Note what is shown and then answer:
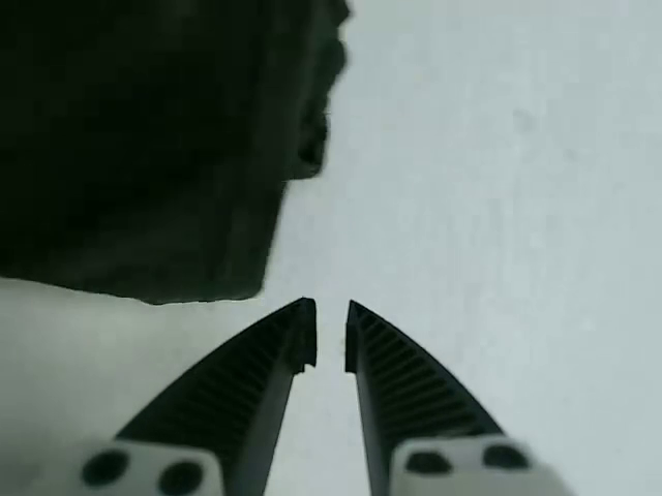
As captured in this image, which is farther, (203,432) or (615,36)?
(615,36)

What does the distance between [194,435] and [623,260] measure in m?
0.188

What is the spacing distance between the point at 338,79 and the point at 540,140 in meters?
0.084

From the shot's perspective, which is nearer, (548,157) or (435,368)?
(435,368)

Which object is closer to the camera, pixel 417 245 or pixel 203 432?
pixel 203 432

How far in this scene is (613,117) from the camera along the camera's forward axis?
0.187 meters

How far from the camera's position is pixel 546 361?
0.205 m

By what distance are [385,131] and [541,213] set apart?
0.073 m

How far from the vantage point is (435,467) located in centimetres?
7.5

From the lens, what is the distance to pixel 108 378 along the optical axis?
19.6 centimetres

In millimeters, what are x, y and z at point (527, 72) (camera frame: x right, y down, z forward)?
(72, -69, 183)

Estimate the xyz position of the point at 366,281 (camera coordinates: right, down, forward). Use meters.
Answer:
(0.010, 0.014, 0.195)

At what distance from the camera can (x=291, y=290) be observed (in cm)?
19.4

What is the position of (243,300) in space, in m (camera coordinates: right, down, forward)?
(-0.041, 0.022, 0.194)

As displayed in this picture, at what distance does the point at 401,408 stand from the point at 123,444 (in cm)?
4.9

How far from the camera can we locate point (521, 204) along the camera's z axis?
0.630 ft

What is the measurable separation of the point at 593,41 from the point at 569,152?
0.043 m

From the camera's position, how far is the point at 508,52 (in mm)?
181

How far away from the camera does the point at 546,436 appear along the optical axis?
21.2 centimetres

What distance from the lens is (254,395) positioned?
0.093 meters

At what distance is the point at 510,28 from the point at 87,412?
0.232 meters
